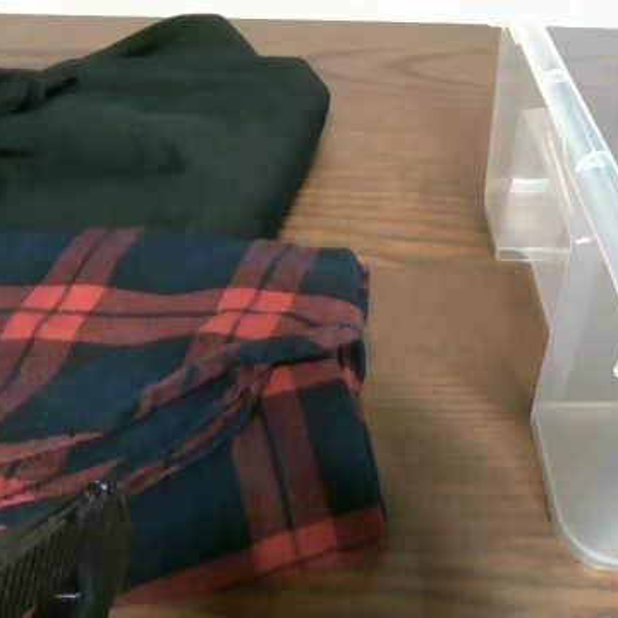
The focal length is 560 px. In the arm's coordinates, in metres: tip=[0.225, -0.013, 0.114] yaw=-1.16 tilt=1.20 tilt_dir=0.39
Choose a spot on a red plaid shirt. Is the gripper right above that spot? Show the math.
Red plaid shirt: pixel (88, 395)
Spot straight below the gripper: below the image
Error right in the image ≈ -0.101 m
Error up in the image ≈ 0.072 m
Image right, in the arm's axes = (cos(yaw), sin(yaw)) = (cos(-1.16), sin(-1.16)) = (0.399, -0.917)
Image up, in the arm's axes = (-sin(yaw), cos(yaw)) = (0.917, 0.399)
Move = error right × image right + error up × image up = -0.101 × (0.399, -0.917) + 0.072 × (0.917, 0.399) = (0.026, 0.121) m
New position = tip + move = (0.225, -0.013) + (0.026, 0.121) = (0.251, 0.108) m
Length of the move = √(0.026² + 0.121²) = 0.124 m
Lined up (within 0.02 m)? 0.124 ≥ 0.02, so no
